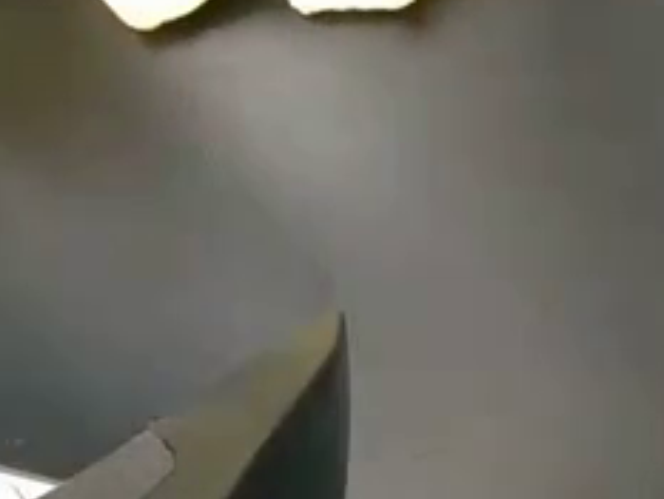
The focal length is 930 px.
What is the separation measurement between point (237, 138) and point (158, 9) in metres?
0.06

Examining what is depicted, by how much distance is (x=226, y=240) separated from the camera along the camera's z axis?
291 millimetres

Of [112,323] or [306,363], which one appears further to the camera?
[112,323]

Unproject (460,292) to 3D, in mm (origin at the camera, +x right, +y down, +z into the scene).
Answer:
(37, 12, 260)

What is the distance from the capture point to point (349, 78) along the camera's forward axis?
29.8cm

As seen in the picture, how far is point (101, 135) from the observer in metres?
0.32

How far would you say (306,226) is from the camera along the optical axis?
0.932 ft

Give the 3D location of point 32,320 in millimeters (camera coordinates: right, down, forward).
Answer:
(-93, 22, 302)

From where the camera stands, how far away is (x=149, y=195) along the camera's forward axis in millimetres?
306

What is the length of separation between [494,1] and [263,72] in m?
0.08

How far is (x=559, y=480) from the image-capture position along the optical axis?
233mm

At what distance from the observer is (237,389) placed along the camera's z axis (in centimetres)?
8.6

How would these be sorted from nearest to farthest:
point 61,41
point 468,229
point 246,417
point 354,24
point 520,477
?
1. point 246,417
2. point 520,477
3. point 468,229
4. point 354,24
5. point 61,41

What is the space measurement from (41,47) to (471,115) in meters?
0.17

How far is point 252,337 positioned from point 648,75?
14.1 centimetres

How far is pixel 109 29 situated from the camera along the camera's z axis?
33.8 cm

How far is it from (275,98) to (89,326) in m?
0.09

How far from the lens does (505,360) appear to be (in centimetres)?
24.9

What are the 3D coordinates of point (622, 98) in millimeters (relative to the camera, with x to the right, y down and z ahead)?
(87, -45, 265)

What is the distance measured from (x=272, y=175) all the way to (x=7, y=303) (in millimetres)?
94

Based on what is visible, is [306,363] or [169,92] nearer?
[306,363]

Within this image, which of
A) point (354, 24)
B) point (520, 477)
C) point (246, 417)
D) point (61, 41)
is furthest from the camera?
point (61, 41)

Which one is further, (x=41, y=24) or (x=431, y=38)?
(x=41, y=24)
